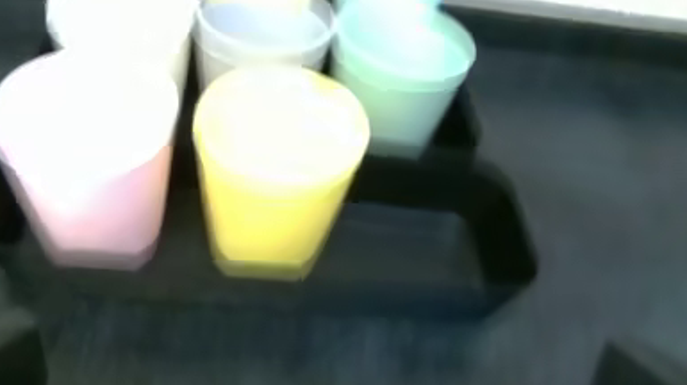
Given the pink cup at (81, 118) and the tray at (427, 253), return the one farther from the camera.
The tray is deeper.
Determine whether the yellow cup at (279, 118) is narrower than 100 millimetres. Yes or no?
yes
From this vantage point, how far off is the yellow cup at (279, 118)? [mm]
The depth is 273 millimetres.
